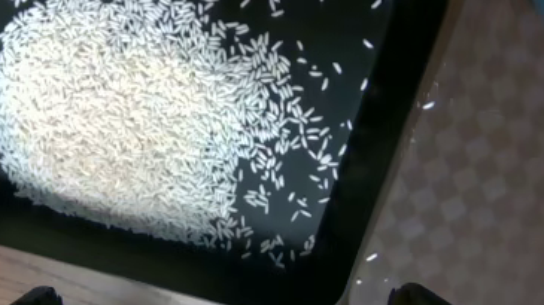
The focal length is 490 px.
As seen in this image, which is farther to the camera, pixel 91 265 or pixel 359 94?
pixel 359 94

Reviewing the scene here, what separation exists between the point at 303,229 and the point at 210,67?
103 millimetres

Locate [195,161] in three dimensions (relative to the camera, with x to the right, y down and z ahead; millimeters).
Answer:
(-42, 5, 259)

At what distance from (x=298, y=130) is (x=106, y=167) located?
0.10 metres

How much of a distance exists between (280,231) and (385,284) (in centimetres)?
7.0

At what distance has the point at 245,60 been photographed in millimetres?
252

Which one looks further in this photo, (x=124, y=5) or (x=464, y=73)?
(x=464, y=73)

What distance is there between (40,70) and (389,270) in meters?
0.22

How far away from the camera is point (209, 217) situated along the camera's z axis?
26.6cm

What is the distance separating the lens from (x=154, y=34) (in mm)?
244

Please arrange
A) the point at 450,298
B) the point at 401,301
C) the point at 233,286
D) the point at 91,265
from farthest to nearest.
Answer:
the point at 450,298
the point at 233,286
the point at 91,265
the point at 401,301

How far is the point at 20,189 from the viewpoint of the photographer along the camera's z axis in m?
0.25

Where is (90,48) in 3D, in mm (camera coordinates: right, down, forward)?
(-94, -54, 241)

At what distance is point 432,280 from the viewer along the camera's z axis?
0.953 feet

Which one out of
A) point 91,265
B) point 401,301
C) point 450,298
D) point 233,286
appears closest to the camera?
point 401,301

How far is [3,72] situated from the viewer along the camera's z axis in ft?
0.78

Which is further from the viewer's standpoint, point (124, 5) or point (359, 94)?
point (359, 94)

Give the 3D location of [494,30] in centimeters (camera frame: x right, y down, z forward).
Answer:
(11.6, -6.5, 26.5)

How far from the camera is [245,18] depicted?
0.815 ft

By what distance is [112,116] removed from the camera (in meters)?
0.25

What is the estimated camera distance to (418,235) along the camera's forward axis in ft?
0.93

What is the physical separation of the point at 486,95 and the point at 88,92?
21.2 cm

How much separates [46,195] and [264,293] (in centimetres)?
12.9
